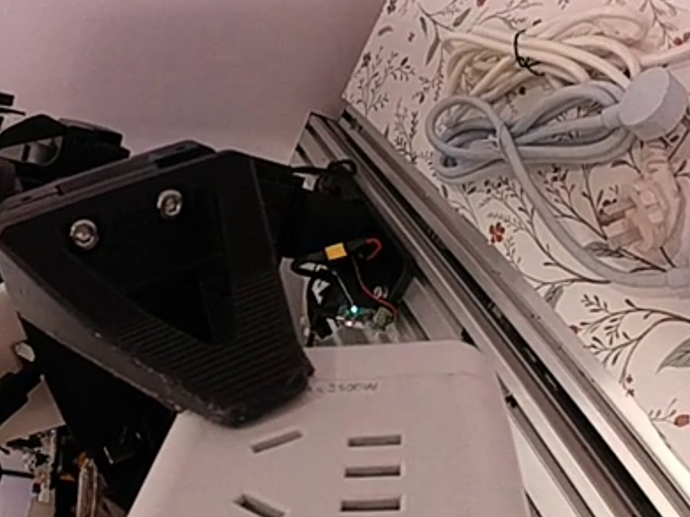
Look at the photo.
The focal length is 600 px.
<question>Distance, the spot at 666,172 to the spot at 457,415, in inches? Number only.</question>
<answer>9.4</answer>
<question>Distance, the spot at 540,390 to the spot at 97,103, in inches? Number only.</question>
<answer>21.5</answer>
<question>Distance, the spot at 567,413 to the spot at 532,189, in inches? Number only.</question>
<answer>5.0</answer>
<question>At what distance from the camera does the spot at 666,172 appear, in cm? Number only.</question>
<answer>26.9</answer>
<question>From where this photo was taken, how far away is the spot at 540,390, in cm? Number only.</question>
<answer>33.3</answer>
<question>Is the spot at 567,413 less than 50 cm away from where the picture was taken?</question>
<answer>yep</answer>
